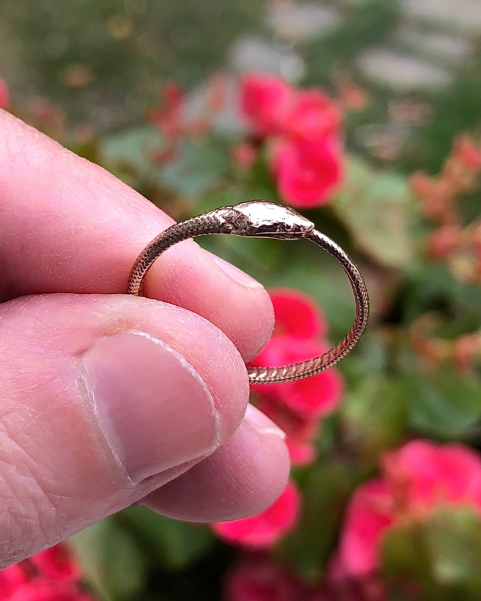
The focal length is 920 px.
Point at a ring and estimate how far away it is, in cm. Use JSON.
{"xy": [264, 228], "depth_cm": 7.5}
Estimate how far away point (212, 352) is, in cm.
7.7
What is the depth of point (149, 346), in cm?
7.6
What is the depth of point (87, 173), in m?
0.09
